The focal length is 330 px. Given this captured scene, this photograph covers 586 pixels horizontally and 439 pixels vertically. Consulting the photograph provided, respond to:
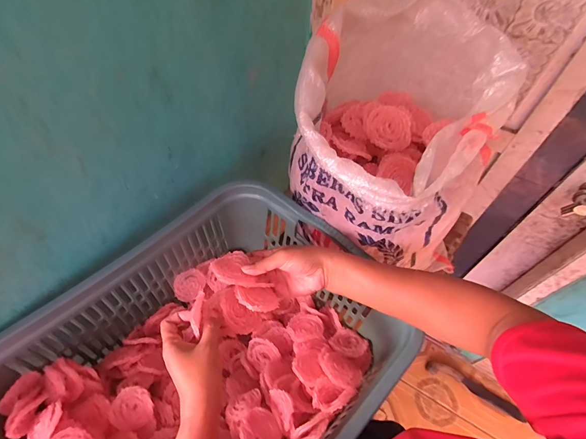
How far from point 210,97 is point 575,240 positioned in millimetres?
950

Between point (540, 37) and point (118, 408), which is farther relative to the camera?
point (540, 37)

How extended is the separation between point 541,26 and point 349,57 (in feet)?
1.289

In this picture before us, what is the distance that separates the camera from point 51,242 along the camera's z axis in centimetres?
44.3

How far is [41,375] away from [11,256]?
0.208m

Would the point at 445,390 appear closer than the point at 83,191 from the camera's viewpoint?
No

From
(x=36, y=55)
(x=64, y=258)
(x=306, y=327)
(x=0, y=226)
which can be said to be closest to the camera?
(x=36, y=55)

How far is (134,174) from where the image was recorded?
533 millimetres

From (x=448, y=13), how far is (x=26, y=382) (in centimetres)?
78.6

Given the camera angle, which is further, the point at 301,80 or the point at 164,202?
the point at 164,202

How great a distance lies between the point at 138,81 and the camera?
1.506ft

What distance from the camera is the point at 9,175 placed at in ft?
1.195

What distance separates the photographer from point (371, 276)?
0.441 metres

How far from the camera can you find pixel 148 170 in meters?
0.558

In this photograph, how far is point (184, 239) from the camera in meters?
0.586

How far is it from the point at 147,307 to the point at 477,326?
538mm

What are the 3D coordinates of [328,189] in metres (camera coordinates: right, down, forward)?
(0.047, -0.041, 0.459)

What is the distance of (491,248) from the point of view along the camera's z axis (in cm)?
108.1

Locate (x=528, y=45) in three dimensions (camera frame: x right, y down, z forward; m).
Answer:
(0.453, -0.336, 0.669)

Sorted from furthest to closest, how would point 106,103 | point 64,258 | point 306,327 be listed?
1. point 306,327
2. point 64,258
3. point 106,103

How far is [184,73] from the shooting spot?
0.533m

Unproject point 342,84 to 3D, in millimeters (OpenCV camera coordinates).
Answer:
(85, -237, 590)

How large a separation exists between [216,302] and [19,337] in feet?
0.942
